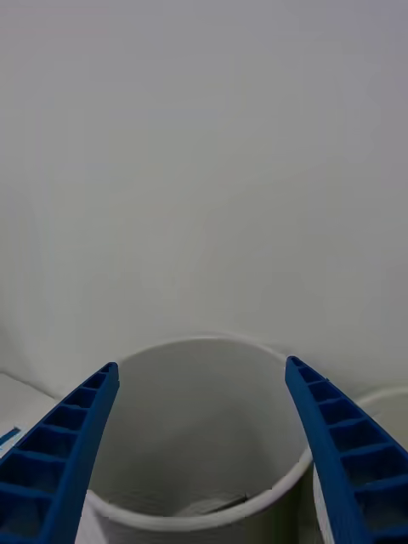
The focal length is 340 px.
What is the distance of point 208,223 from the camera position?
0.347 meters

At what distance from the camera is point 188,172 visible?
1.123ft

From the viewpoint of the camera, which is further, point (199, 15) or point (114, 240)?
point (114, 240)

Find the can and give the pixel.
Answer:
(212, 504)

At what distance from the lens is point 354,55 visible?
0.789ft

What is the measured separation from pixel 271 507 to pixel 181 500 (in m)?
0.277

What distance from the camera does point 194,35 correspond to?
29.8 cm

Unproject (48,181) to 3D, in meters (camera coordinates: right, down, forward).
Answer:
(-0.213, -0.130, 0.465)

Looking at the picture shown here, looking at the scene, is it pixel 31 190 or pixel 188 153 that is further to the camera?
pixel 31 190

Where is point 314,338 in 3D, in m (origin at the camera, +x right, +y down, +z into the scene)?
(0.109, 0.061, 0.318)

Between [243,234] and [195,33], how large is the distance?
18.6 centimetres

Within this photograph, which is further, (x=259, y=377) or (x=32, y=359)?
(x=32, y=359)

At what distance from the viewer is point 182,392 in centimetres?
38.1

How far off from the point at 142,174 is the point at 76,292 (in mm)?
230

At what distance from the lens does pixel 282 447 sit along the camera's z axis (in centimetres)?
34.2

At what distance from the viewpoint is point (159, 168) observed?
0.360 m

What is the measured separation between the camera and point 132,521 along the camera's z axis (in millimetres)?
187

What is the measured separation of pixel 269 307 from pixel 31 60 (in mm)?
421
